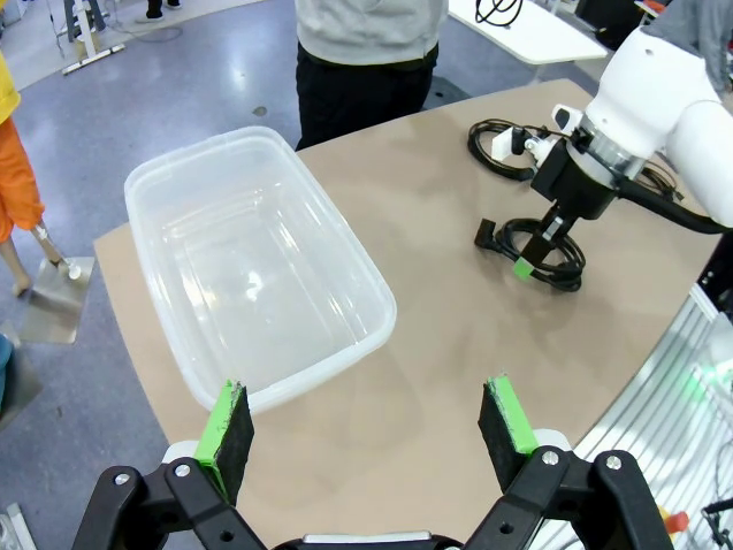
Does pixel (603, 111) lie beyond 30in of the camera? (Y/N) N
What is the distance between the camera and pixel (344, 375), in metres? That's 0.475m.
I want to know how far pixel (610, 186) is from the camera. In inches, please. Approximately 14.7in.
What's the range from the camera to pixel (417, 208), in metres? Maybe 0.627m.
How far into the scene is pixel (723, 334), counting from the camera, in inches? Pixel (723, 334) sits about 28.5in away.
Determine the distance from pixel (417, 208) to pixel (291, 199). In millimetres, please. About 201mm.
